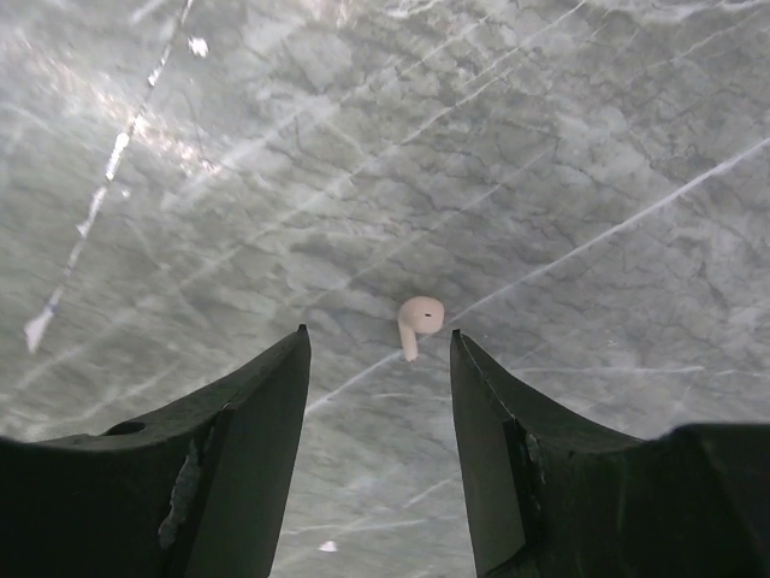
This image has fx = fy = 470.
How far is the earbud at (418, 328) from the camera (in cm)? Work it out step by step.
Actual span ≈ 1.7 cm
Edges: (400, 328), (440, 328)
Span in the image = 440 − 400 = 40 px
Depth = focal length × actual span / span in the image = 470 × 1.7 / 40 = 20.0 cm
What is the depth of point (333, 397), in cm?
21.8
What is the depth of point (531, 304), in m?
0.20
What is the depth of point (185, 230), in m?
0.19
